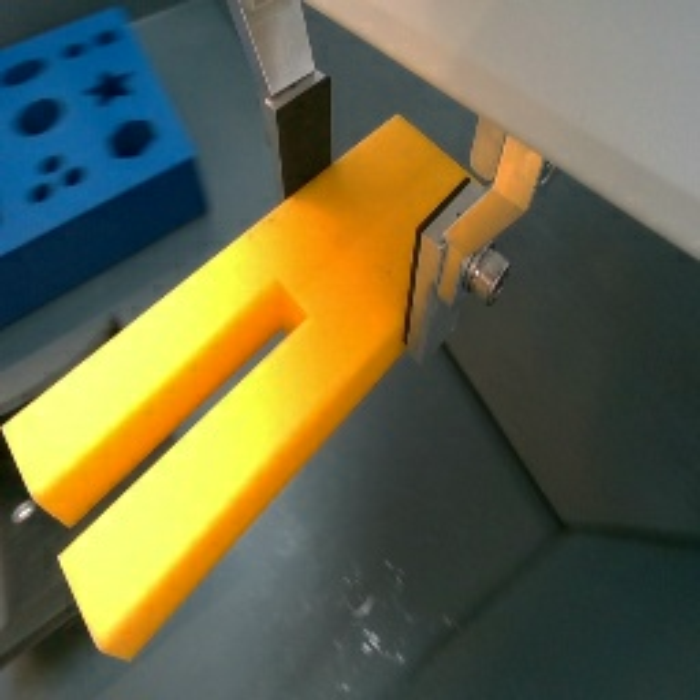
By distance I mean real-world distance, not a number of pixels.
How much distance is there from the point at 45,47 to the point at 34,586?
1.321 ft

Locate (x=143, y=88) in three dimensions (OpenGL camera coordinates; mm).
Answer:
(-190, 188, -405)

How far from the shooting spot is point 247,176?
0.426m

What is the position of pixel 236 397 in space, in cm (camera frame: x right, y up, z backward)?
(-3.0, -1.0, -12.0)

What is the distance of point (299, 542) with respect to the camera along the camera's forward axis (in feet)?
0.923

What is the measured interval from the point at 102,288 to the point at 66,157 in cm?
9.0

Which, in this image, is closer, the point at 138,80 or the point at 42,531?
the point at 42,531

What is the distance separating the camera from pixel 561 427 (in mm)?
275

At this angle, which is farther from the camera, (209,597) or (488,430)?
(488,430)

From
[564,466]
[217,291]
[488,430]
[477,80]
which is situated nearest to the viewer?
[477,80]

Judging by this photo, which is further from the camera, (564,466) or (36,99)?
(36,99)

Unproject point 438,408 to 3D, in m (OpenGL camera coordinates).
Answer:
(0.072, -0.033, -0.319)

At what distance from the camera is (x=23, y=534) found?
0.913ft

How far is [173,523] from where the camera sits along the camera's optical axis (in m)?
0.105

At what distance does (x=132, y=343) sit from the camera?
4.95 inches

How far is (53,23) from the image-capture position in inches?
20.02

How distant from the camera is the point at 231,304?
5.23 inches

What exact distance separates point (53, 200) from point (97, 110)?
9.1 cm

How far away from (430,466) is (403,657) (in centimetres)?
9.4

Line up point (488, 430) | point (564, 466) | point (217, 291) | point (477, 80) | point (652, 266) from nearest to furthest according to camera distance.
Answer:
point (477, 80), point (217, 291), point (652, 266), point (564, 466), point (488, 430)

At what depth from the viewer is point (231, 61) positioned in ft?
1.669

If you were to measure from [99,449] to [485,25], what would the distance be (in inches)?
4.58

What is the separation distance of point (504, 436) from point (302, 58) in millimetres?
246
